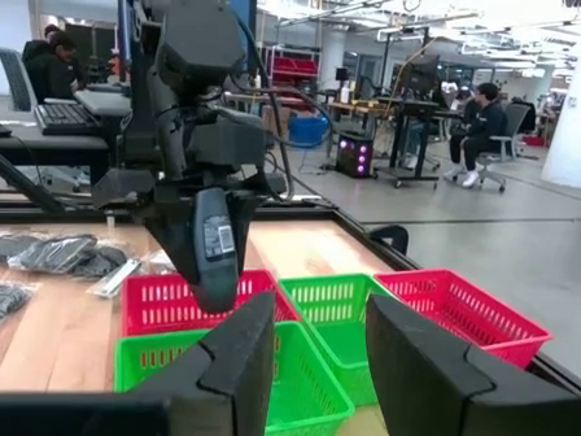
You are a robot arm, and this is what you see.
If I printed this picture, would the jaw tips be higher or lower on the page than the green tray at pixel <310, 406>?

higher

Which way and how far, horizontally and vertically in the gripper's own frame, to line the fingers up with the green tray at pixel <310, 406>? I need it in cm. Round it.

1cm to the right, then 19cm down

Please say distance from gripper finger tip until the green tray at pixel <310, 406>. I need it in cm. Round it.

around 26cm

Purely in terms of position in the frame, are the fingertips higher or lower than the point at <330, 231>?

lower

